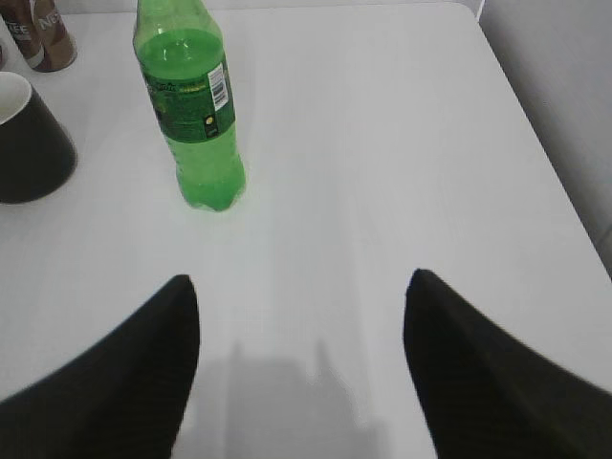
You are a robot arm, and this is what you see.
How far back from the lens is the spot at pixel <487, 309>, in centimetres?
36.6 centimetres
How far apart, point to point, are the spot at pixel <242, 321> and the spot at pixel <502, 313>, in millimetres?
200 millimetres
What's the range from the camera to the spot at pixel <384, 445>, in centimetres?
31.1 centimetres
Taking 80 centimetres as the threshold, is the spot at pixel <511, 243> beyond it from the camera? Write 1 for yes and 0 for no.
0
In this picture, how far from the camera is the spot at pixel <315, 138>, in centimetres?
47.2 centimetres
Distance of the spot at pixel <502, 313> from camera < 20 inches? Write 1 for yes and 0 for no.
1
